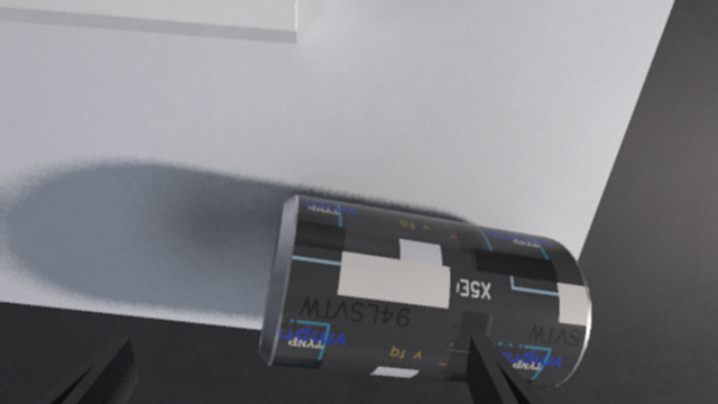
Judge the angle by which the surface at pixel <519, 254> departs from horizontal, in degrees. 64 deg
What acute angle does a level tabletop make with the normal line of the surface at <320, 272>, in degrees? 60 deg
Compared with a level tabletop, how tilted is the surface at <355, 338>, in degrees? 6 deg
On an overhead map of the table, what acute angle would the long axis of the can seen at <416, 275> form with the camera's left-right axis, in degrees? 12 deg
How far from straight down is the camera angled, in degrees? 18 deg
